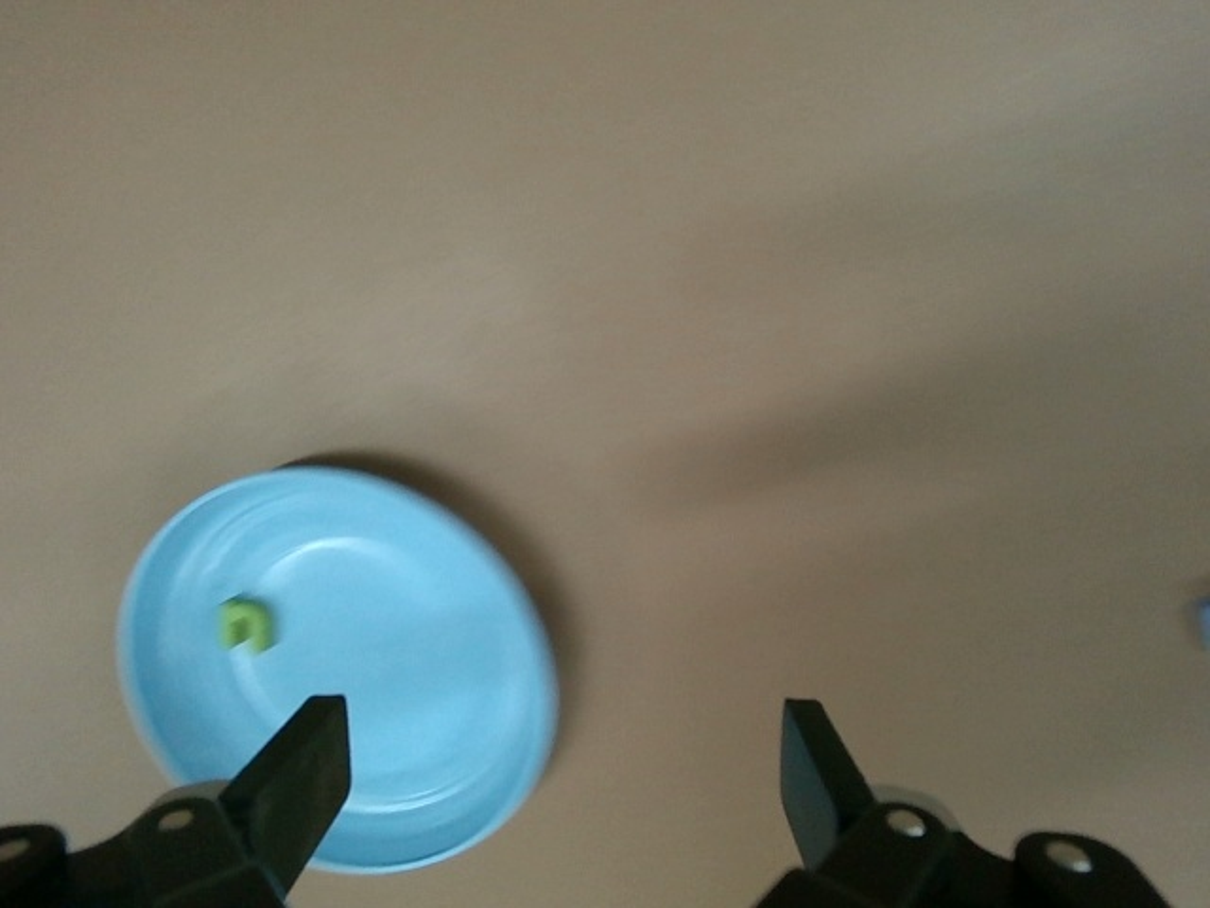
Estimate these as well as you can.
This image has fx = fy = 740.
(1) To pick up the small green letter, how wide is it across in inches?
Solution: About 1.0 inches
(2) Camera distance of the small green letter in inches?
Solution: About 13.5 inches
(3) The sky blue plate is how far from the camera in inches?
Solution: About 13.8 inches
